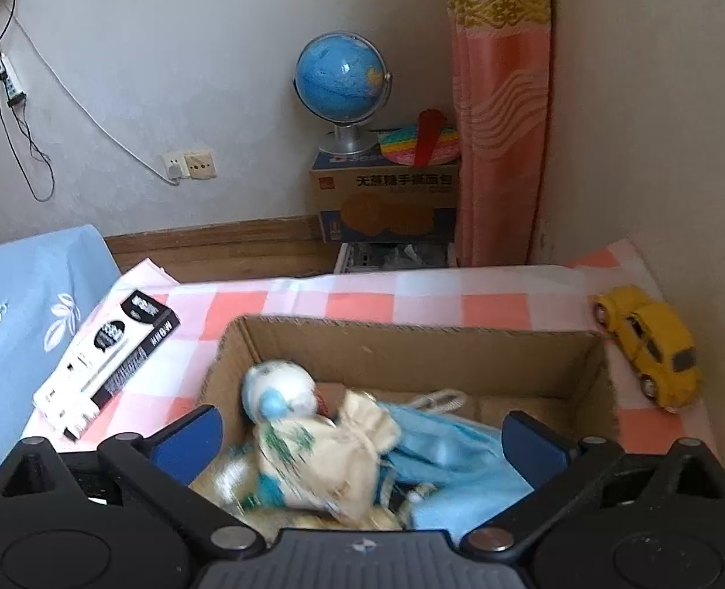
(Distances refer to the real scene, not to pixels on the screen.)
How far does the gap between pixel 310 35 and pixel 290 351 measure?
0.95 meters

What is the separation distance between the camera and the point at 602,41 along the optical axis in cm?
39.5

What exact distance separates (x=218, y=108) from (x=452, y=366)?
43.11 inches

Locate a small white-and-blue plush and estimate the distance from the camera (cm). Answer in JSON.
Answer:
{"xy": [279, 386], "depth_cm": 24.7}

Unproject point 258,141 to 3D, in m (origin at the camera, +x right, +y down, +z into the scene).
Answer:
(-0.290, -0.432, 1.153)

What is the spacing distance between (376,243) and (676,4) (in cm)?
88.7

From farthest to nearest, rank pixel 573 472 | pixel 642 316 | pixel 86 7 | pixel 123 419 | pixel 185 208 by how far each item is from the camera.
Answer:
pixel 185 208
pixel 86 7
pixel 123 419
pixel 642 316
pixel 573 472

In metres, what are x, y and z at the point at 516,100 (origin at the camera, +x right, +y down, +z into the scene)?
(0.247, -0.314, 0.622)

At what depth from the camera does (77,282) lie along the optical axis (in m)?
0.70

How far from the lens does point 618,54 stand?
36.4 centimetres

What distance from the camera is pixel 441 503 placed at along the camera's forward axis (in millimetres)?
199

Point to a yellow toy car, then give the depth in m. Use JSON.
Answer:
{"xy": [650, 345], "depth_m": 0.259}

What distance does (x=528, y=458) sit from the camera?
0.356ft

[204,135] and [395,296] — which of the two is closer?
[395,296]

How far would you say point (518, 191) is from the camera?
0.74 meters

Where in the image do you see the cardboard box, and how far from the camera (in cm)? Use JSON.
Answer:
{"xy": [413, 334], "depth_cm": 25.3}

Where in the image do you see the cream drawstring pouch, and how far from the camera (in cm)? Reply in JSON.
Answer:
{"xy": [320, 460], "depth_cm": 20.5}

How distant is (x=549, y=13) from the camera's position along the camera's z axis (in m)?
0.53

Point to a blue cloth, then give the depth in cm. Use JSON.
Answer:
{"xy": [449, 457], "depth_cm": 20.7}

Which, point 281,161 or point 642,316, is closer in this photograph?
point 642,316

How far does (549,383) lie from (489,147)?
0.52 metres

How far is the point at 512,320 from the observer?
333 millimetres
